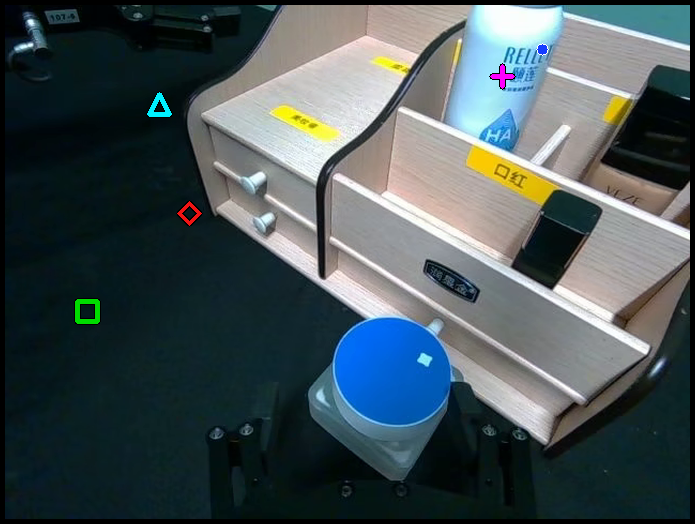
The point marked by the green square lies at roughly 26.6 cm from the camera.
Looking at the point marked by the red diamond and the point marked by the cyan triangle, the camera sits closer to the point marked by the red diamond.
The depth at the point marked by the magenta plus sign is 19.9 cm.
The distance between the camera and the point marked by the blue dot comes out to 19.0 cm.
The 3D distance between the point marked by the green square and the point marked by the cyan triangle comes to 25.1 cm.
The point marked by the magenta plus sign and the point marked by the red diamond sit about 23.8 cm from each other.
